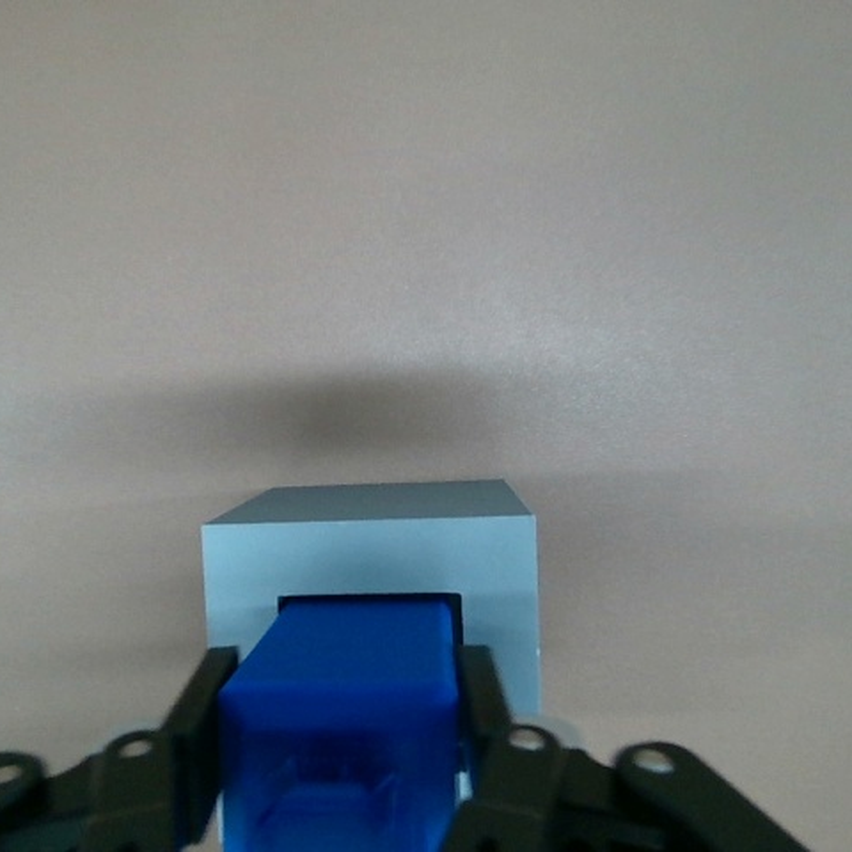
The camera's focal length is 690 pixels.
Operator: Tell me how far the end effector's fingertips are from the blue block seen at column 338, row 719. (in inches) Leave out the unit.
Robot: 1.1
